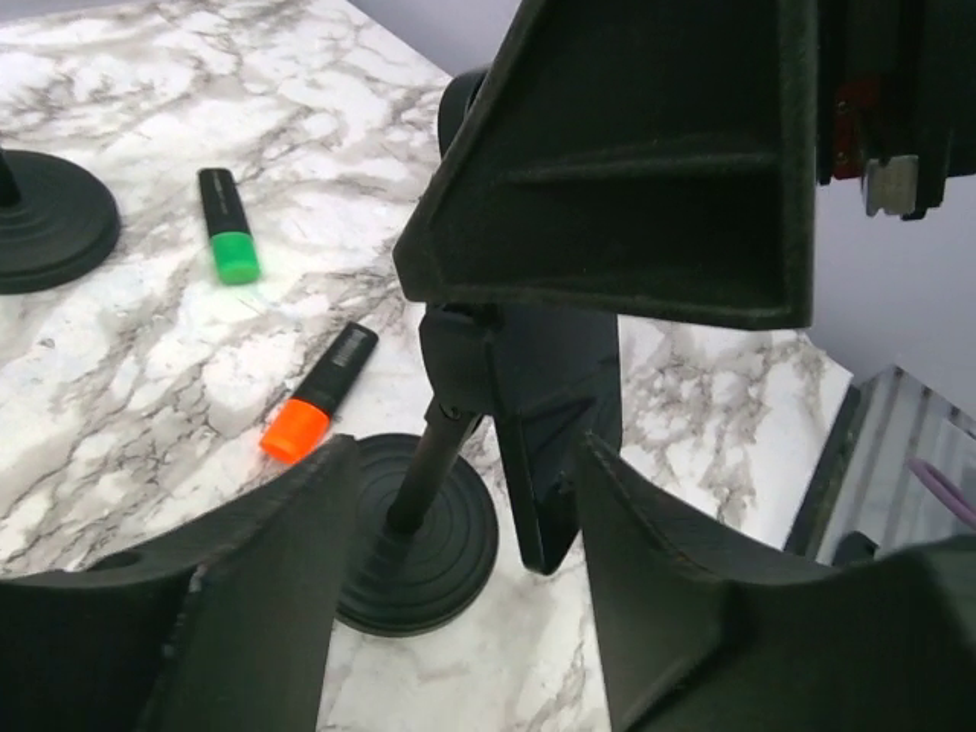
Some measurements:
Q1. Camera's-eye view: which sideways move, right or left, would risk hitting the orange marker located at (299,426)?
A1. Left

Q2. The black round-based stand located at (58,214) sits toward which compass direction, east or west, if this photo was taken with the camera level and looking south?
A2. East

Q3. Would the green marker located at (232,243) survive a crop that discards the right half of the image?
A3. Yes

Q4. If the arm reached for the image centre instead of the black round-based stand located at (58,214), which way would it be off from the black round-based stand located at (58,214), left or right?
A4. Right

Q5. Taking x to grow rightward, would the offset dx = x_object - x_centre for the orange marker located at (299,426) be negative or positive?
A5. Negative

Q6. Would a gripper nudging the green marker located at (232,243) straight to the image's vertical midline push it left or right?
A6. Right

